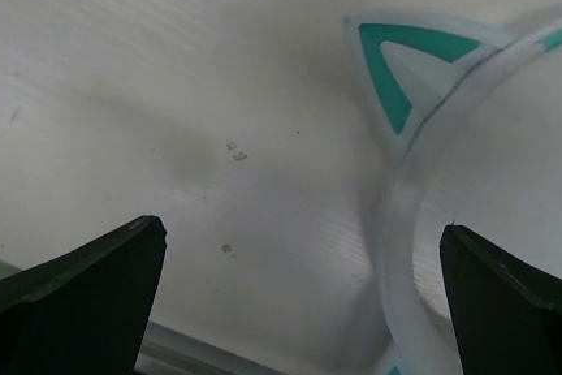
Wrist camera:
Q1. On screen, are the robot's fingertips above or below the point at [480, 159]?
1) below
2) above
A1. 1

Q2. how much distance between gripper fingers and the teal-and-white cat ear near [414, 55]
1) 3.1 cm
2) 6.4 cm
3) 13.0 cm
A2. 2

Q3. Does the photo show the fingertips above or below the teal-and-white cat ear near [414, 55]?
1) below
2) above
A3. 1

